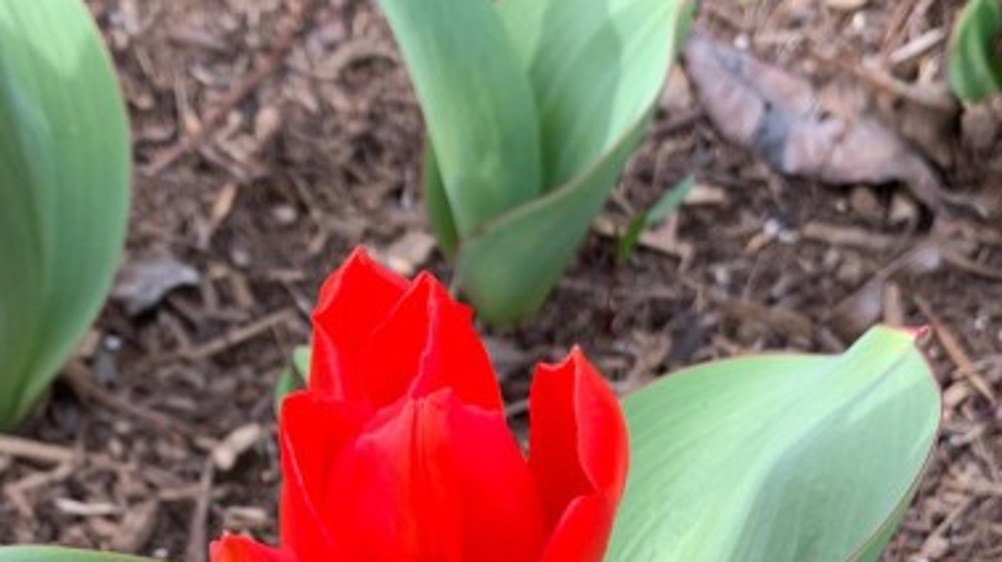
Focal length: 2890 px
**Question:** Need depth of the red petal at column 438, row 547 from the camera.
Options: 13.9 in | 8.8 in
**Answer:** 13.9 in

**Question:** From this vantage point, how far off is the dead leaf at column 801, row 123?
Options: 25.1 in | 14.3 in
**Answer:** 25.1 in

**Question:** what is distance of point column 833, row 22 to the camera
Options: 51.0 in | 100.5 in | 25.9 in | 197.9 in
**Answer:** 25.9 in

**Question:** Camera-to-point column 984, row 380 range?
Options: 11.1 in | 47.8 in | 23.0 in | 99.1 in
**Answer:** 23.0 in

**Question:** From the camera, how far is point column 88, row 380?
Options: 23.6 in | 40.2 in
**Answer:** 23.6 in

